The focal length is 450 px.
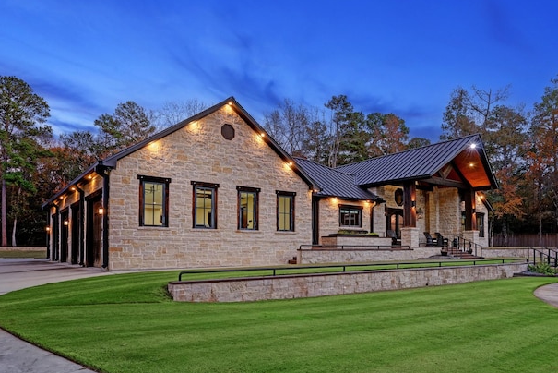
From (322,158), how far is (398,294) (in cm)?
3867

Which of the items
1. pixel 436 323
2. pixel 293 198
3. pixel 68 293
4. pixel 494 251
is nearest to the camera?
pixel 436 323

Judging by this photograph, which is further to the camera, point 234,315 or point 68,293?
point 68,293

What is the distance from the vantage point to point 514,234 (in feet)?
158

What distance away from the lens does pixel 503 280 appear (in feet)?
60.0

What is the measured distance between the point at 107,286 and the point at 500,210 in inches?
1590

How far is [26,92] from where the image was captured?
156 feet

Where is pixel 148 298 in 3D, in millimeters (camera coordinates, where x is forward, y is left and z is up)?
(10106, 2941, -2534)

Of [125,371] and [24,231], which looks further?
[24,231]

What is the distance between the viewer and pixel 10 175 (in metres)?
43.4

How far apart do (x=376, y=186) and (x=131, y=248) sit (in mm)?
16319

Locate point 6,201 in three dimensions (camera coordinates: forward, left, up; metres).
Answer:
(48.45, 29.56, -1.65)

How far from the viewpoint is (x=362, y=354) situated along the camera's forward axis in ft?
19.5

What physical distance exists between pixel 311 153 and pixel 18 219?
3303cm

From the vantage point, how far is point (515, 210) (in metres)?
43.2

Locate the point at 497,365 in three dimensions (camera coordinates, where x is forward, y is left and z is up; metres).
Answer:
(5.77, -2.81, -2.30)

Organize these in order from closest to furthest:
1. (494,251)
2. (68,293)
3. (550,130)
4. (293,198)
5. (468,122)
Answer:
(68,293) → (293,198) → (494,251) → (550,130) → (468,122)

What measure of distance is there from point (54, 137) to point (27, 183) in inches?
481

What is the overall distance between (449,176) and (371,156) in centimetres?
2357

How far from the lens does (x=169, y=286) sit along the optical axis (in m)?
10.6

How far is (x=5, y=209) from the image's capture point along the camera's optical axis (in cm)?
4586

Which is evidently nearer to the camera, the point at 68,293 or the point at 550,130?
the point at 68,293

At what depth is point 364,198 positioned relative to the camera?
86.9 feet
